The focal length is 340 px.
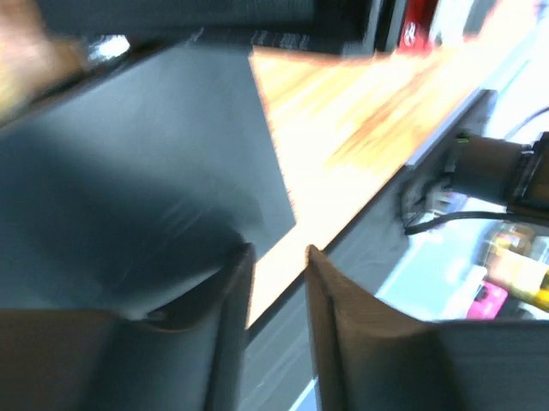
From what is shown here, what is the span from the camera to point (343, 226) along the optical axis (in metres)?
0.260

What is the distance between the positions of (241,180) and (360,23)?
0.075m

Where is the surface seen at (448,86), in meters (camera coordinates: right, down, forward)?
(0.157, -0.113, 0.310)

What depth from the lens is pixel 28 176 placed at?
0.083 meters

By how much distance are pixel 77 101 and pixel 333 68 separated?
14.1 cm

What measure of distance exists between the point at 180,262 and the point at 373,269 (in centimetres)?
23.3

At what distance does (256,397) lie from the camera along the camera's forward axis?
248 millimetres

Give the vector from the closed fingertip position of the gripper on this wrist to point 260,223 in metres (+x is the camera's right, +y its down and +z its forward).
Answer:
(-0.008, -0.013, 0.001)

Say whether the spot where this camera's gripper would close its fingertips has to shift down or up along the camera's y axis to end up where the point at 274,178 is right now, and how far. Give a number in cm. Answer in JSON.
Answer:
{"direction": "up", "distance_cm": 3.3}

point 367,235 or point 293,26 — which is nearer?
point 293,26

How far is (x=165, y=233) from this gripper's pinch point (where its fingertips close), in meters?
0.052

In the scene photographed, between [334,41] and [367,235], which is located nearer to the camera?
[334,41]

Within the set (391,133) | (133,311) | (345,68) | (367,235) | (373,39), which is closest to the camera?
(373,39)

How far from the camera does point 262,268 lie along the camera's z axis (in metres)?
0.206

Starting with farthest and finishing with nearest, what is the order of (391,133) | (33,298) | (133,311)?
(391,133) → (133,311) → (33,298)

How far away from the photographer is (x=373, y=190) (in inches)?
10.83

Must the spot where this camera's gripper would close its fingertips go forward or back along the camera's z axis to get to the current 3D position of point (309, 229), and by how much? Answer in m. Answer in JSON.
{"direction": "forward", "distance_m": 0.079}

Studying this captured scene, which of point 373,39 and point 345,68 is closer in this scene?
point 373,39

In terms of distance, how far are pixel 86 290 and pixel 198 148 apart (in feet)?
0.189

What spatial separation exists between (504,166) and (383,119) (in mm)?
145

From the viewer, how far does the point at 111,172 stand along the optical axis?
0.316 feet

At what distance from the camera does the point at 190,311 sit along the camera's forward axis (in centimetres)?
7.7

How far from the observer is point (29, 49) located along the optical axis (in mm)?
95

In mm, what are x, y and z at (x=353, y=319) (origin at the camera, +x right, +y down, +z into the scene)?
(16, 24, 70)

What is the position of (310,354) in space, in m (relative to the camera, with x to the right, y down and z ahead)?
(0.026, 0.125, 0.285)

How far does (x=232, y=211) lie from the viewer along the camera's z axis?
5.33 inches

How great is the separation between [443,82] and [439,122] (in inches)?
1.56
